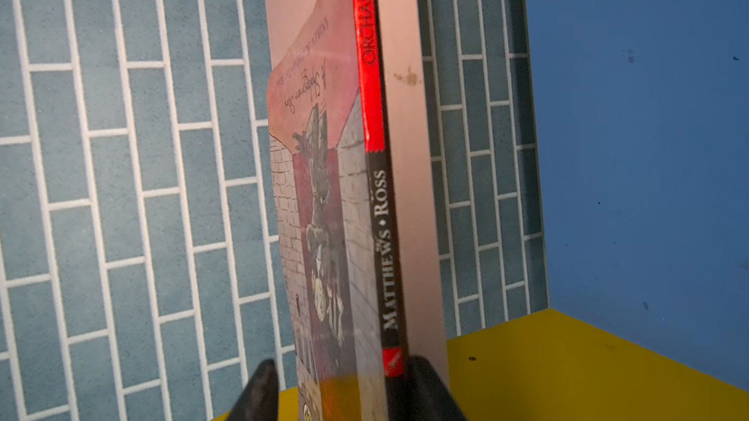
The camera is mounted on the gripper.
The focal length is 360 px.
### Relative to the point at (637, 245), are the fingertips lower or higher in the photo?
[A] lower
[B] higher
[A] lower

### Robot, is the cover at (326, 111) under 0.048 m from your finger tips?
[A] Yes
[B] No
[B] No

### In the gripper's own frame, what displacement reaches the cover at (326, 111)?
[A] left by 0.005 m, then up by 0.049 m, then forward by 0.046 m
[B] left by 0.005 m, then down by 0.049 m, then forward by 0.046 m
[A] left by 0.005 m, then up by 0.049 m, then forward by 0.046 m

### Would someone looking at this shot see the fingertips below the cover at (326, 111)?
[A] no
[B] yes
[B] yes

